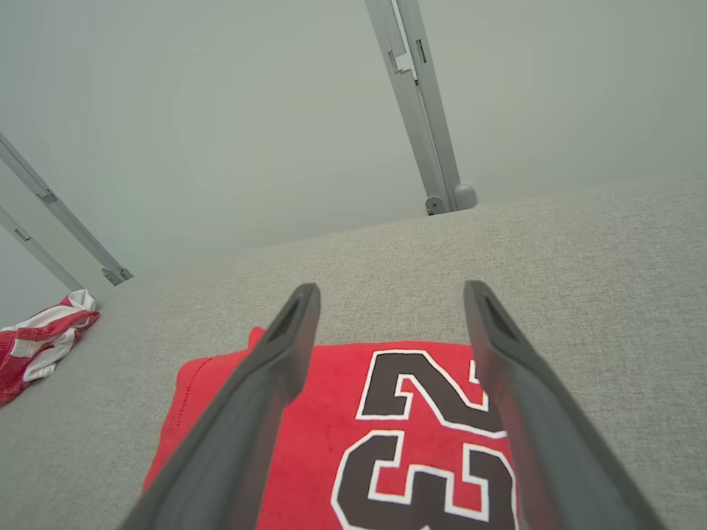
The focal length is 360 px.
From the spot at pixel (400, 384), how far is the spot at pixel (372, 230)?
(a) 273 millimetres
(b) 1986 millimetres
(c) 529 millimetres
(d) 1025 millimetres
a
Tell me the distance from the viewpoint to the spot at pixel (450, 321).
(a) 537 millimetres
(b) 262 millimetres
(c) 128 millimetres
(d) 1102 millimetres
b
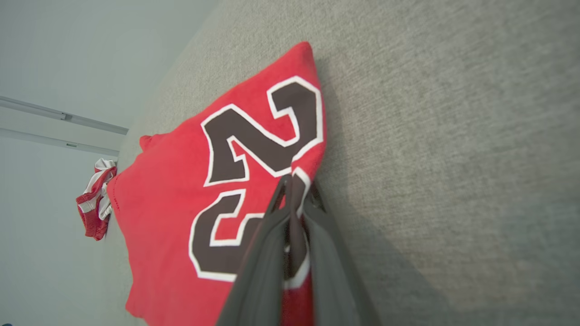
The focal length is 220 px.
From the spot at pixel (413, 238), how far is the spot at pixel (368, 56)?
(a) 89 millimetres
(b) 183 millimetres
a
Tell me the distance from the viewpoint to the spot at pixel (479, 249).
(a) 72 millimetres
(b) 44 millimetres
(c) 27 millimetres
a
